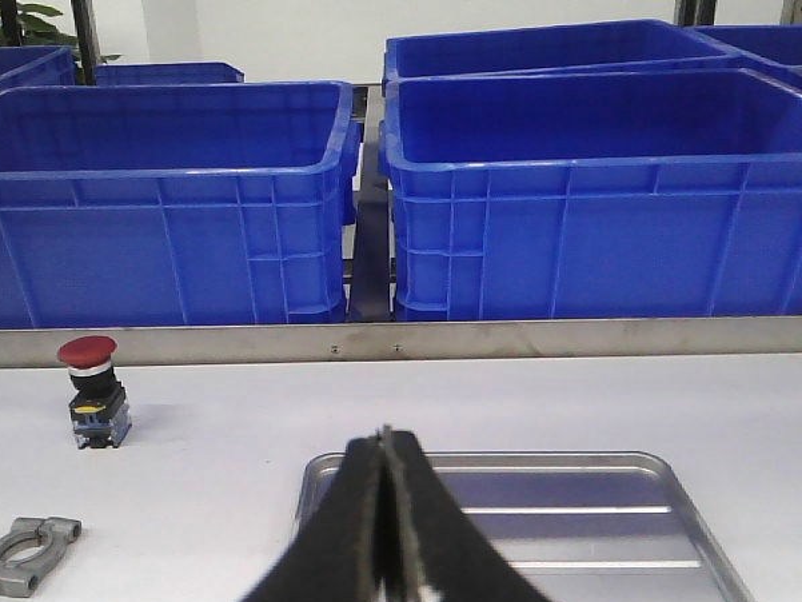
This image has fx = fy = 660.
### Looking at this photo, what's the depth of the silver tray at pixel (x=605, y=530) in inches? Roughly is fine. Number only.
15

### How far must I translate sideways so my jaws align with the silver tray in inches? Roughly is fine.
right by 5

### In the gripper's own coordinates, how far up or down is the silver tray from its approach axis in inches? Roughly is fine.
down by 7

